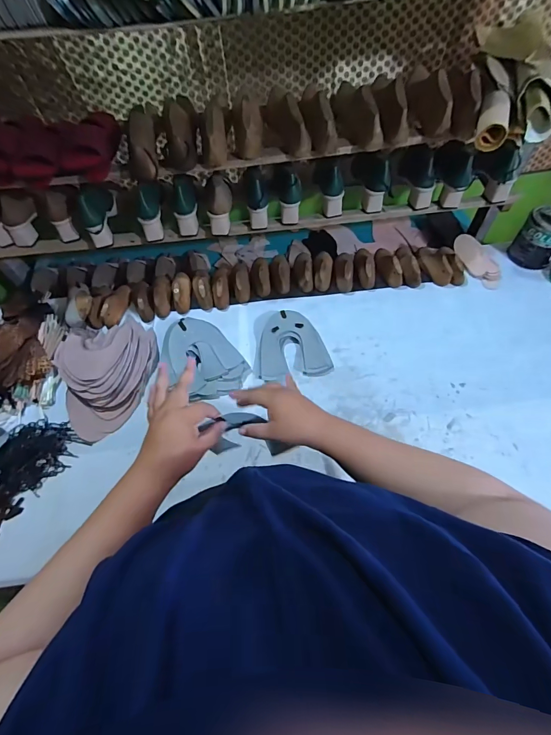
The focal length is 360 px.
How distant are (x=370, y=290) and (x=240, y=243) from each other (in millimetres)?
540

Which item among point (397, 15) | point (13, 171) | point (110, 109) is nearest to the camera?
point (13, 171)

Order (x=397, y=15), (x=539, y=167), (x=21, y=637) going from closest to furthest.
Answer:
1. (x=21, y=637)
2. (x=397, y=15)
3. (x=539, y=167)

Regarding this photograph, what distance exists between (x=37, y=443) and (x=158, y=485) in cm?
50.5

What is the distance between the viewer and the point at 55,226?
3.007 feet

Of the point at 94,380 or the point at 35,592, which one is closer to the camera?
the point at 35,592

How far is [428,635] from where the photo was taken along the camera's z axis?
7.87 inches

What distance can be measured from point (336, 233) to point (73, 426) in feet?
3.314

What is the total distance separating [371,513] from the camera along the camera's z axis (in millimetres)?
312

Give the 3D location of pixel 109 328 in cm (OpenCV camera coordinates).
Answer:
(-43.8, -10.6, 93.1)

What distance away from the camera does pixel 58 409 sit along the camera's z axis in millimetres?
849

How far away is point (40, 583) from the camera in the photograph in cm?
37.7

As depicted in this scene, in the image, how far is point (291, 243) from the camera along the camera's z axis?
125.9 cm

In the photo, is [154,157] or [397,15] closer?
[154,157]

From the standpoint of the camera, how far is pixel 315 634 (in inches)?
8.48

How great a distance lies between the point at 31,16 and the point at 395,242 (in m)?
1.066

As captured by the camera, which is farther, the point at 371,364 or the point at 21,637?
the point at 371,364

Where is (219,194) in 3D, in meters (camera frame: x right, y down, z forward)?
(-0.136, -0.423, 0.850)

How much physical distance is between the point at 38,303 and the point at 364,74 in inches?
43.02

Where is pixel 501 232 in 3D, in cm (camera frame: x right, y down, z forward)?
(109.5, -66.1, 173.7)

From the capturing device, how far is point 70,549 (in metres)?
0.399

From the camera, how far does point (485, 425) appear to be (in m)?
0.769

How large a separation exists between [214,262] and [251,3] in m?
0.765
